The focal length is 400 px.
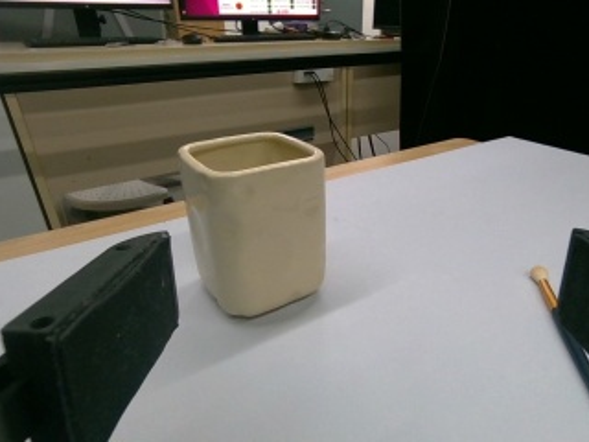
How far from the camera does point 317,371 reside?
0.237 metres

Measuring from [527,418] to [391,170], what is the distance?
39.7 centimetres

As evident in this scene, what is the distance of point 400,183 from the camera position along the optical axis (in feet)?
1.672

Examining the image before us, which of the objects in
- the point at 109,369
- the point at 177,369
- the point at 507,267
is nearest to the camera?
the point at 109,369

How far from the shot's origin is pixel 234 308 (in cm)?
27.8

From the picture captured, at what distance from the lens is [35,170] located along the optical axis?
4.232ft

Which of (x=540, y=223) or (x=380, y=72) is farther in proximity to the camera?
(x=380, y=72)

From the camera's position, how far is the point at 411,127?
160.5 cm

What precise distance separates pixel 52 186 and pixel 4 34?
0.872m

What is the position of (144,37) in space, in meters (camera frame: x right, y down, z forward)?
(-0.557, -0.685, 1.532)

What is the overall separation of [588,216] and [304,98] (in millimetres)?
1357

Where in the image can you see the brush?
[569, 345]

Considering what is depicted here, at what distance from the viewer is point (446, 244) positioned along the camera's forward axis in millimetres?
363

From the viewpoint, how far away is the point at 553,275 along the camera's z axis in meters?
0.309

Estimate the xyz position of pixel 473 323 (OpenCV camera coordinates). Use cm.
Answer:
(12.3, 7.0, 26.5)

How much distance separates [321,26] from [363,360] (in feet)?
6.485

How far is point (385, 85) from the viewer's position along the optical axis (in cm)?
182.6

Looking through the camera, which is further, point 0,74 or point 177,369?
point 0,74

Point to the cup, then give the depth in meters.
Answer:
(254, 221), 0.254 meters
